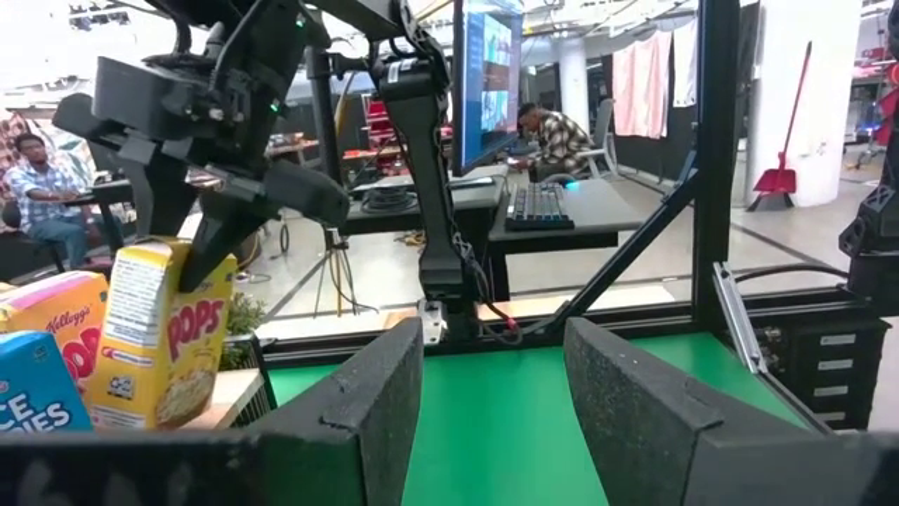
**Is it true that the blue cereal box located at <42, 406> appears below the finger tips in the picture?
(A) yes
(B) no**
A

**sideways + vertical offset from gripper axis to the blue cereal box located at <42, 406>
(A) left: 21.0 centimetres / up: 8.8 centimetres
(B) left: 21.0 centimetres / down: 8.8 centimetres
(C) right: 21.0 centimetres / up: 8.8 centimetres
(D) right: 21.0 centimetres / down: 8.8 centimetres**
B

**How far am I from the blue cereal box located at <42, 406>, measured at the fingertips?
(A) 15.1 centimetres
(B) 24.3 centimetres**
B

